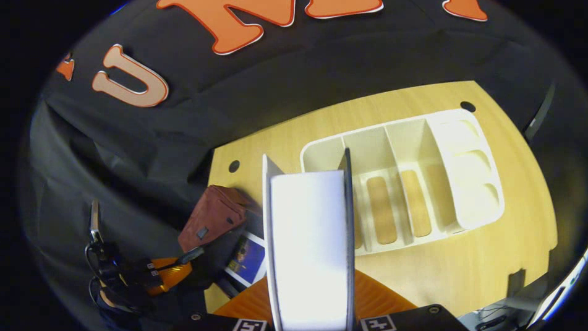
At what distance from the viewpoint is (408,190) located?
400 mm

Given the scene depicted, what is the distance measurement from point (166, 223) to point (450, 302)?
1.089 metres

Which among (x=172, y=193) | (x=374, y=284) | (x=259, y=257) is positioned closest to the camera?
(x=374, y=284)

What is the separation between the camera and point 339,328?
0.190ft

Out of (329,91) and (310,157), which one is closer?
(310,157)

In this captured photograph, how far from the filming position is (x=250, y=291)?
0.094m

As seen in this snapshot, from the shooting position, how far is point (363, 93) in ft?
1.839

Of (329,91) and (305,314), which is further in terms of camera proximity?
(329,91)

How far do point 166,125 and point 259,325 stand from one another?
2.391ft

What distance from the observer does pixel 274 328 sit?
0.199 ft

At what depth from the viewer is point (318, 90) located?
534 mm

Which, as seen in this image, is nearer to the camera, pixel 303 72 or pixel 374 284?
pixel 374 284

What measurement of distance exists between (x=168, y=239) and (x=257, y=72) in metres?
0.915

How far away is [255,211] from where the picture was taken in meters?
0.505

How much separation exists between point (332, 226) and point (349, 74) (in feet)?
1.701

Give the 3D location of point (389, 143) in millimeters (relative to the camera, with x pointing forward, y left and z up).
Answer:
(339, -175, 50)

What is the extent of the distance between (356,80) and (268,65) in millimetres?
247

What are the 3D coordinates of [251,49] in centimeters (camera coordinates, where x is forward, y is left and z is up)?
(36.2, 9.6, 29.1)

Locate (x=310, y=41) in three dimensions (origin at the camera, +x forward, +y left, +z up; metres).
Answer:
(0.349, -0.027, 0.306)

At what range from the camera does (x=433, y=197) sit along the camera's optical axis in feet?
1.171

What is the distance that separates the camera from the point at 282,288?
0.068m

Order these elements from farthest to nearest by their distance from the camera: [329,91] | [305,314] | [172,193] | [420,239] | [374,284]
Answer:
[172,193], [329,91], [420,239], [374,284], [305,314]

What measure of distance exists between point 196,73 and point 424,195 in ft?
2.074
